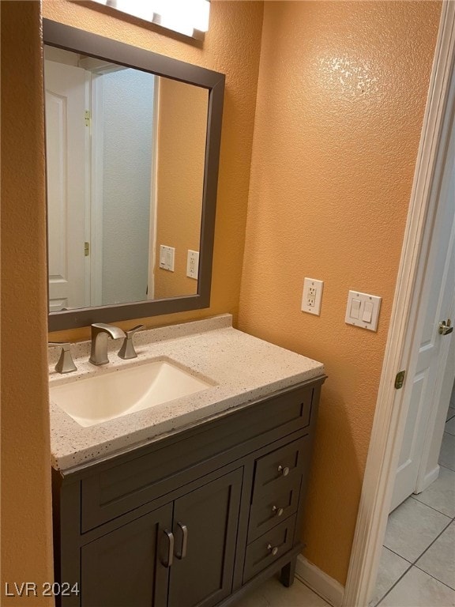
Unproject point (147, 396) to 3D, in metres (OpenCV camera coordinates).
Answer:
(-0.26, 0.30, 1.50)

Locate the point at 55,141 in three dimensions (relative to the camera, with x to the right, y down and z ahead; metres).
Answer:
(-0.50, -0.47, 1.33)

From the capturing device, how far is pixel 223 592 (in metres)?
1.46

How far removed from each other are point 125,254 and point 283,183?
643 mm

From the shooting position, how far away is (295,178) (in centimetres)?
168

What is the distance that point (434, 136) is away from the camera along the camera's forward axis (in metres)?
1.29

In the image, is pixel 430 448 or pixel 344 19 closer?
pixel 344 19

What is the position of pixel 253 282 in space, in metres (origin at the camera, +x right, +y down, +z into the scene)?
(0.11, -0.09, 1.88)

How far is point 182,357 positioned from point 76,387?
14.0 inches

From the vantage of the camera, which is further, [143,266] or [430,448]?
[430,448]

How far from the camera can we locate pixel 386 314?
4.80ft

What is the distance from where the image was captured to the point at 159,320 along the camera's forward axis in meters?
1.70

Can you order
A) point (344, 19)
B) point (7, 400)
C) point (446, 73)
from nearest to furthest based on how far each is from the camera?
point (7, 400) < point (446, 73) < point (344, 19)

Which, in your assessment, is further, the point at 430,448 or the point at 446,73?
the point at 430,448

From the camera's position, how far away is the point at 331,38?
1515mm

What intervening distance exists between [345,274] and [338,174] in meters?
0.34

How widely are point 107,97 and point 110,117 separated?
0.19 feet

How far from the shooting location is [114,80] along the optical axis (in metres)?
1.40

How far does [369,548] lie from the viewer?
1.61 meters

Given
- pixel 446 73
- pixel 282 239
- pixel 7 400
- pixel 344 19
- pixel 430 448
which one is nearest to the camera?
pixel 7 400

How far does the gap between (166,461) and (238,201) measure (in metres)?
1.06

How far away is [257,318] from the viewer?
1.89 metres

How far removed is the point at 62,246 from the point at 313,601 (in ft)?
5.09
